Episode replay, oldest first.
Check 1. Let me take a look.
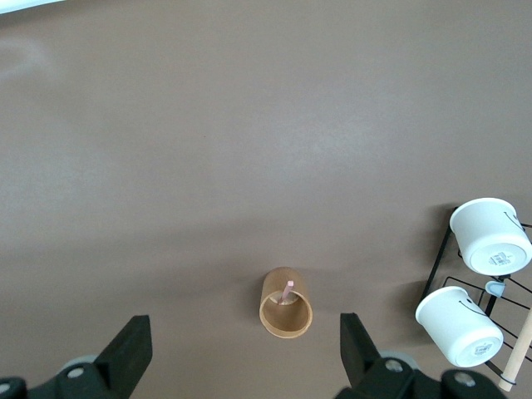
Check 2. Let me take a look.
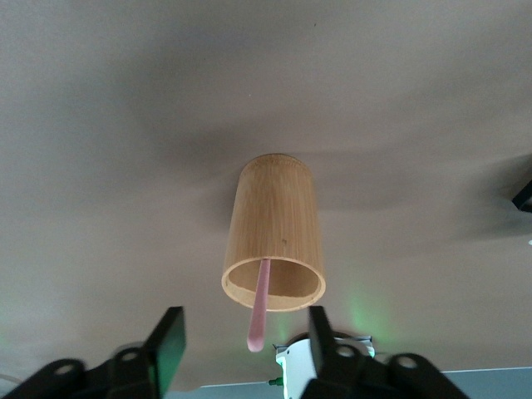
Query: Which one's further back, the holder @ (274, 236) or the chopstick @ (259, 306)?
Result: holder
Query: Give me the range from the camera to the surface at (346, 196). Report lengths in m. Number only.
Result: 0.360
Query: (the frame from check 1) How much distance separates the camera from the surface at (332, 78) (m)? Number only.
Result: 0.592
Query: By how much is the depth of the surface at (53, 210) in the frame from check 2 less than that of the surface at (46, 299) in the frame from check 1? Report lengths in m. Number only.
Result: 0.245
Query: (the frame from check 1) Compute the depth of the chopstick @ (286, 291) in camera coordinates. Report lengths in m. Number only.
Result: 0.498
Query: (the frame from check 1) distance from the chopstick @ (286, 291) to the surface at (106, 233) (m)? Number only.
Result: 0.376
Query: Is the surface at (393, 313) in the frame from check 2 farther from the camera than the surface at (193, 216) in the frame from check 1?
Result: no
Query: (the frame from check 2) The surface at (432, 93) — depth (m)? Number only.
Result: 0.275
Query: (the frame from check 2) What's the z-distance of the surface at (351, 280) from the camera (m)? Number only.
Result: 0.469
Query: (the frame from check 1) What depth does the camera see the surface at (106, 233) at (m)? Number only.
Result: 0.625
